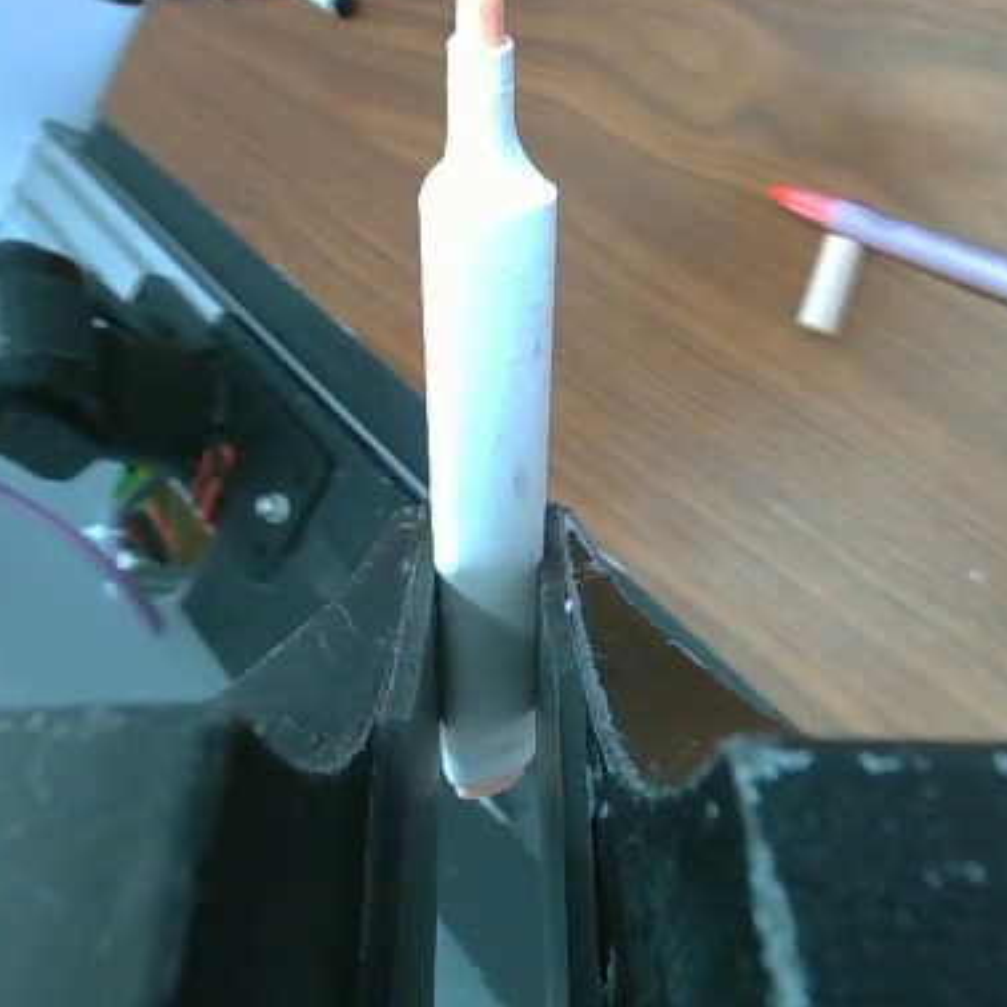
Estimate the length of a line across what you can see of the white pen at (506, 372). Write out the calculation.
True size ≈ 1.3 cm
Endpoints: (424, 372), (552, 372)
Size in the image = 552 - 424 = 128 px
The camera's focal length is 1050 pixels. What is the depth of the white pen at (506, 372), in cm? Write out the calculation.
Distance = focal length × true size / size in the image = 1050 × 1.3 / 128 = 10.7 cm
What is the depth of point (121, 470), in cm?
57.9
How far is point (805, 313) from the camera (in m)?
0.338
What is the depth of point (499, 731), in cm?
12.6
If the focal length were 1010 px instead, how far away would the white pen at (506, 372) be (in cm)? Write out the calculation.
Distance = focal length × true size / size in the image = 1010 × 1.3 / 128 = 10.3 cm
